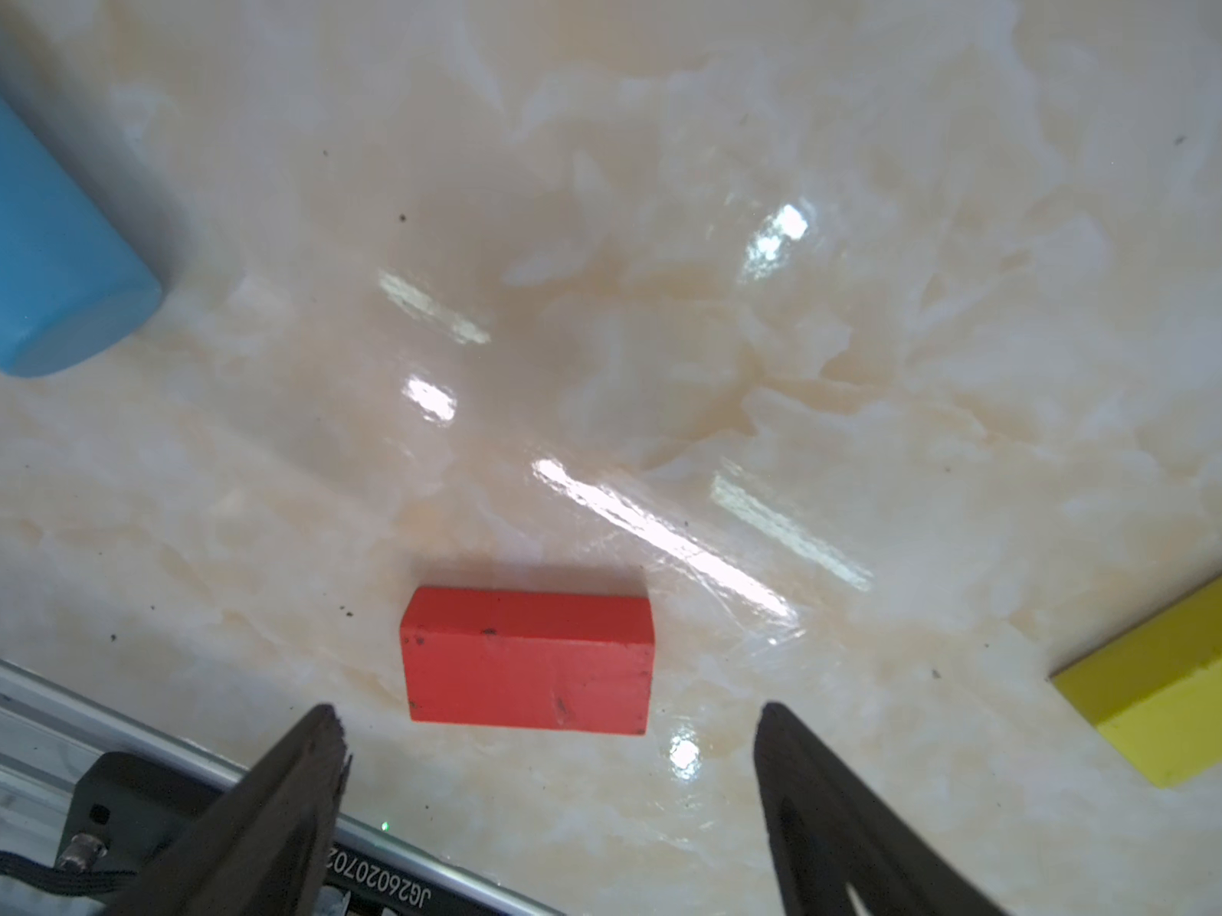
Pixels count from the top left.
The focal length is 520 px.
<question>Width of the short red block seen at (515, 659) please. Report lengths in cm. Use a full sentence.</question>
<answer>From the image, the width of the short red block seen at (515, 659) is estimated at 3.3 cm.</answer>
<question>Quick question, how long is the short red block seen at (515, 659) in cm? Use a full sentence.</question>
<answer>The span of the short red block seen at (515, 659) along its longest direction is 6.0 cm.</answer>
